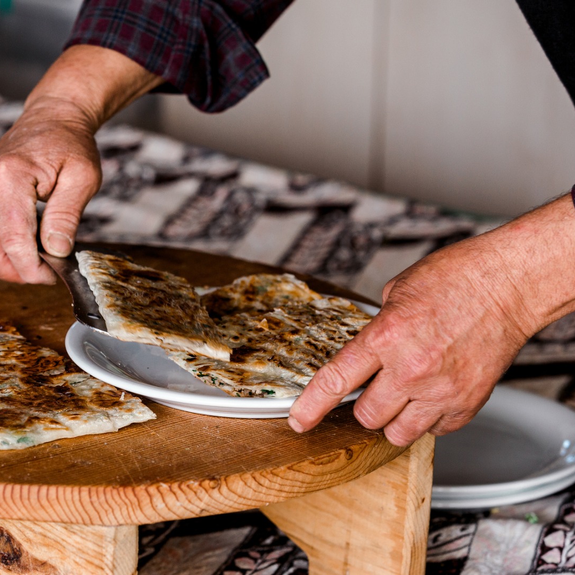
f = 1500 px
Checking: how far is the metal spatula at 80,286 from my camera right now? 109.9 centimeters
Would a 3.9 centimeters slot accommodate the metal spatula at 80,286 widthwise? no
Along its longest axis, how long is the white ceramic plate at 166,377? 20.6 centimeters
